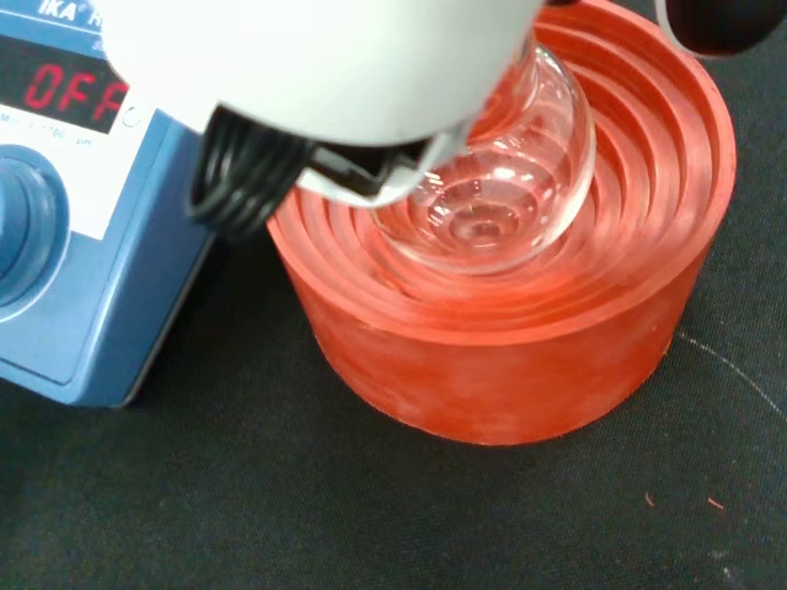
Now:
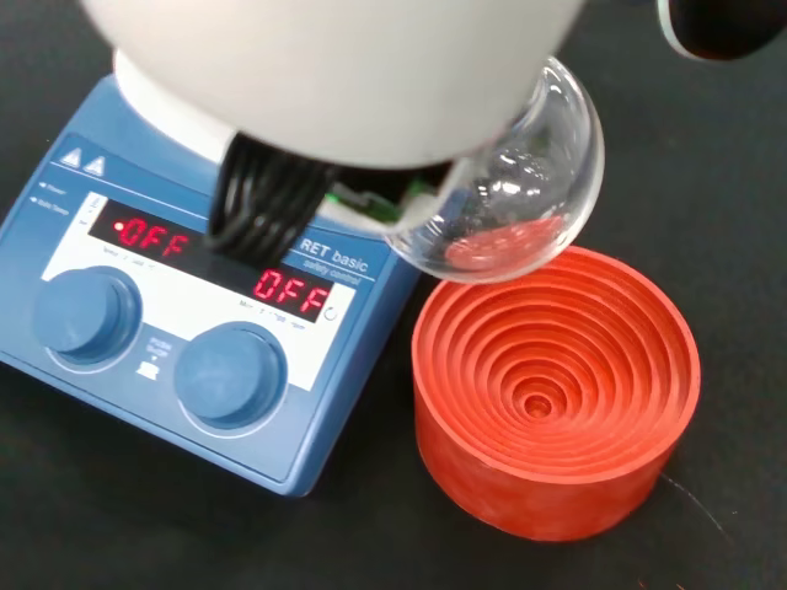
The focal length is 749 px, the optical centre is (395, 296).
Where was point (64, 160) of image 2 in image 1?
out of view
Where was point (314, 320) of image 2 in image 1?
[107, 129]
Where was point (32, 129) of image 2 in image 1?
out of view
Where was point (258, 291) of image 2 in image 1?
[31, 99]
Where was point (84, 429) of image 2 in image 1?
out of view
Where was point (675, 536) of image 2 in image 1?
[703, 424]
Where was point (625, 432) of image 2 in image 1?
[611, 259]
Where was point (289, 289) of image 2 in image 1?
[75, 89]
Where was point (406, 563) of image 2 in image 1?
[284, 494]
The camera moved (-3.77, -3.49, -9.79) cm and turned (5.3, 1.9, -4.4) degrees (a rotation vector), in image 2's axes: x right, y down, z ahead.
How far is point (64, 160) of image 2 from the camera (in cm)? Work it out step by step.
Same point in image 1: out of view, so can't triangulate
Depth by eye ≈ 30.8 cm
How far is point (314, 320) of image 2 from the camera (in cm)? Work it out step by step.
Same point in image 1: (107, 129)
Lens distortion: small
Without the rotation = (107, 129) rotated by (-5.3, -1.9, 4.4) degrees = (95, 176)
Shift in x = 95 − 314 = -219 px
Pixels from centre = 95 − 395 = -300 px
Depth = (focal length × move right − pixels from centre × move ahead) ÷ shift = (749 × (-3.77) − (-300) × (-9.79)) ÷ (-219) = (-2823.73 − 2937) ÷ (-219) = -5760.73 ÷ (-219) = 26.3 cm
